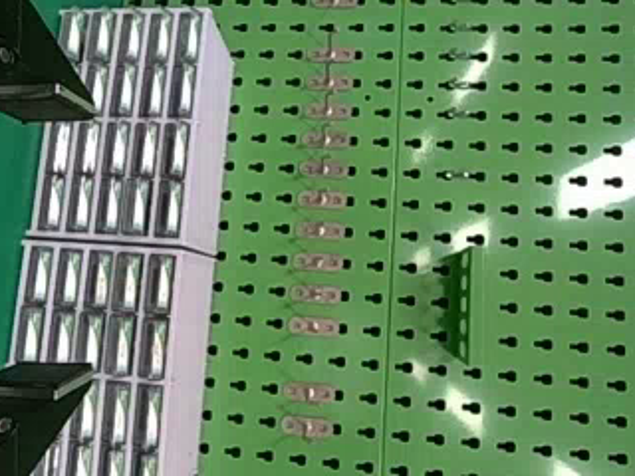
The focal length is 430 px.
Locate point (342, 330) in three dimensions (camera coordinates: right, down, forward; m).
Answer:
(0.038, 0.148, 0.690)

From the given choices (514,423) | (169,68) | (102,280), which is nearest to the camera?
(102,280)

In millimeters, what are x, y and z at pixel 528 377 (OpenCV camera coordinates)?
(308, 205, 646)

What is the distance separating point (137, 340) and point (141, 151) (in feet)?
0.803

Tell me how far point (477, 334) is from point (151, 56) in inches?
22.85

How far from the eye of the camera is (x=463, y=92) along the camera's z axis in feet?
2.317

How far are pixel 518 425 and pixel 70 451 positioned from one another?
0.612 meters

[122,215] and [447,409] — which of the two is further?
[447,409]

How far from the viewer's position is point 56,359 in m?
0.514

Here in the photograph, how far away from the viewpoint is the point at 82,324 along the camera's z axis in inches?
20.37

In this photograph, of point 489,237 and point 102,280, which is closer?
point 102,280

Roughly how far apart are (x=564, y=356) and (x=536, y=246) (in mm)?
164

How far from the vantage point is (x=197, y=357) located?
0.614 metres

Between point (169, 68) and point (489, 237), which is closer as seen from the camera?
point (169, 68)

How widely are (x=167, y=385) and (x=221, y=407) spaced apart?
0.171 metres

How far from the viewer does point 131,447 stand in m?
0.497

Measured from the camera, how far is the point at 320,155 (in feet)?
2.307

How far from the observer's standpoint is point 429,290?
66.8 centimetres

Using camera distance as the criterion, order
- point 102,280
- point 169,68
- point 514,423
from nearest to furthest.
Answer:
point 102,280, point 169,68, point 514,423

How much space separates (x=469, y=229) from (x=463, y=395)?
0.250 meters

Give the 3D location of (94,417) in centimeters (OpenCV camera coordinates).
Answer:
(-27.5, 22.2, 50.4)

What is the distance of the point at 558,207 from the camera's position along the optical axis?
678 mm

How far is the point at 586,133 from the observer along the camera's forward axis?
691 mm
